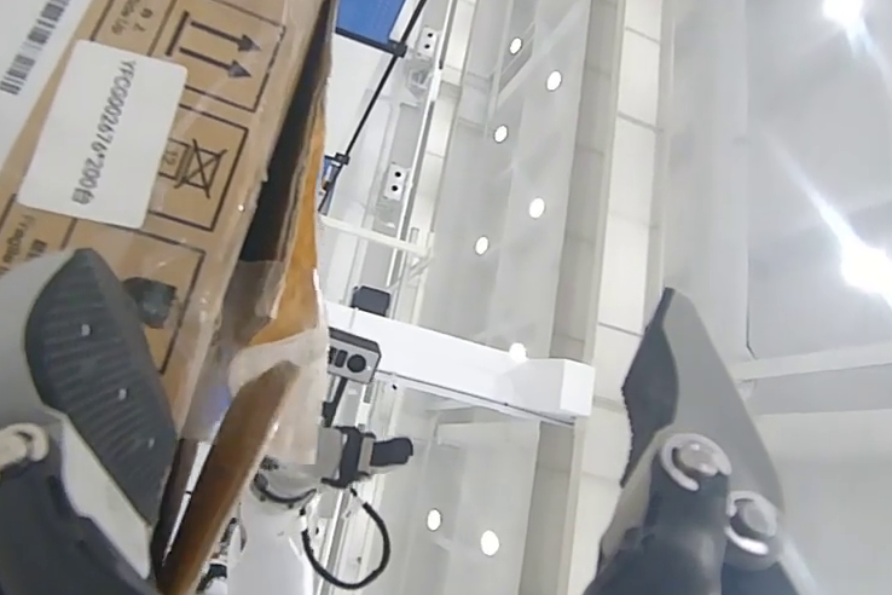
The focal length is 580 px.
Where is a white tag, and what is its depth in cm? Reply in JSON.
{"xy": [94, 166], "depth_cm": 13.9}
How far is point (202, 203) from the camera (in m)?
0.143
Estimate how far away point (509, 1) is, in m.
6.869
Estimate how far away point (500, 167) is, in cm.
687.3
